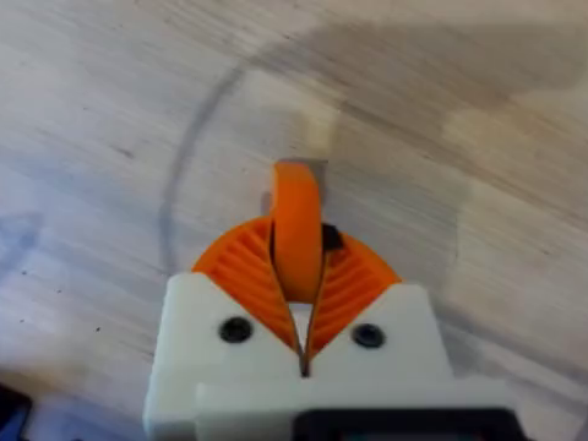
The range from the camera to pixel (0, 107) is 9.8 inches.
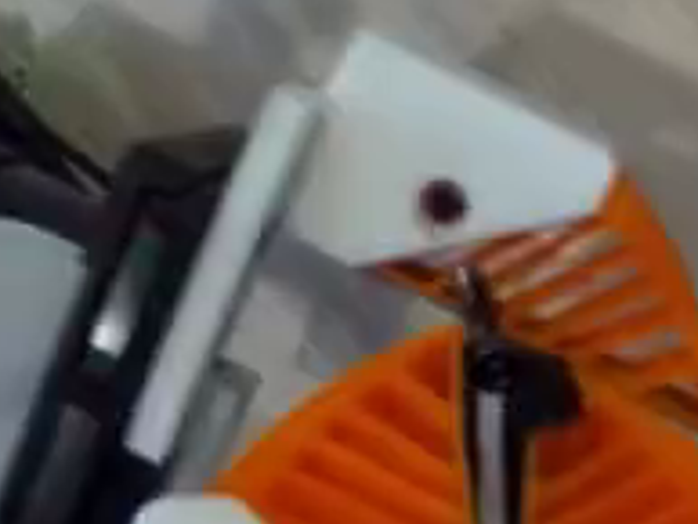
The range from the camera to pixel (117, 507) is 10.1 inches.
